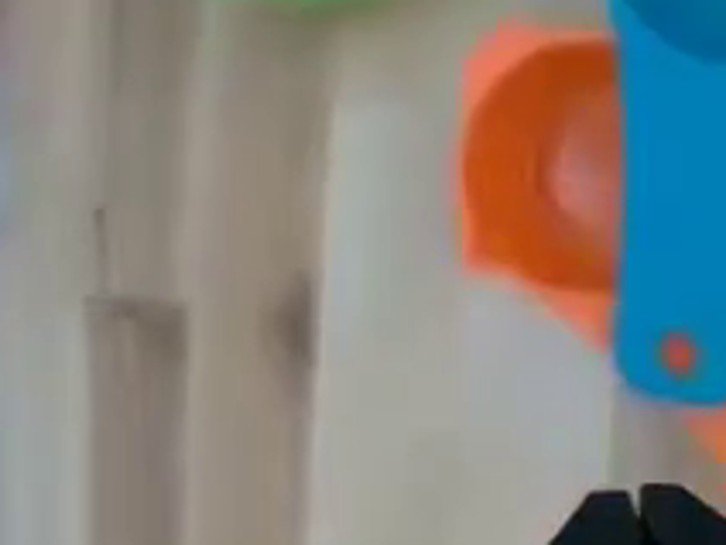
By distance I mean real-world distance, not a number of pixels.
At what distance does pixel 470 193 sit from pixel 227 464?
0.123 meters

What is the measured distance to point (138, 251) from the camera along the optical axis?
0.347 meters

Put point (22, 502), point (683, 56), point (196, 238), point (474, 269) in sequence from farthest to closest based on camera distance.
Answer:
point (22, 502)
point (196, 238)
point (474, 269)
point (683, 56)

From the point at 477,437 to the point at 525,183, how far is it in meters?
0.072

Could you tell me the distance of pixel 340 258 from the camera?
313 millimetres

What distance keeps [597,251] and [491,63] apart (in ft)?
0.162

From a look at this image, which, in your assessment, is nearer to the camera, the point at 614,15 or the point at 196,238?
the point at 614,15

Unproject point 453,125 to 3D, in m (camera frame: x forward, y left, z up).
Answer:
(0.297, -0.025, 0.039)

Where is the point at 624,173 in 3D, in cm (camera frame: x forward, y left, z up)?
(23.9, -5.8, 2.2)

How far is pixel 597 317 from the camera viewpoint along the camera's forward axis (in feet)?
0.829

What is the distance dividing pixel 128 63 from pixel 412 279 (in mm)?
115

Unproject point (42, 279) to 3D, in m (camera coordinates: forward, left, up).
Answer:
(0.365, 0.098, -0.003)

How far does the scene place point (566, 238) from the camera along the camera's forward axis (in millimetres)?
258

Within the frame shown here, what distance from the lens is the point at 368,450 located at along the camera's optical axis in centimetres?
30.7

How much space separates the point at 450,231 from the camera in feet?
0.974

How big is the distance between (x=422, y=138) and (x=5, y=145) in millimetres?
146

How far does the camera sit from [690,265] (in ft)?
0.760

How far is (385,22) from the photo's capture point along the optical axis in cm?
30.8

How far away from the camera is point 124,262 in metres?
0.349

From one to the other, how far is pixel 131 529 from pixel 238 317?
76 mm

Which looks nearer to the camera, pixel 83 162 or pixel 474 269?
pixel 474 269

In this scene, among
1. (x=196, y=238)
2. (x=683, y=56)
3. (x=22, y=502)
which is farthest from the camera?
(x=22, y=502)
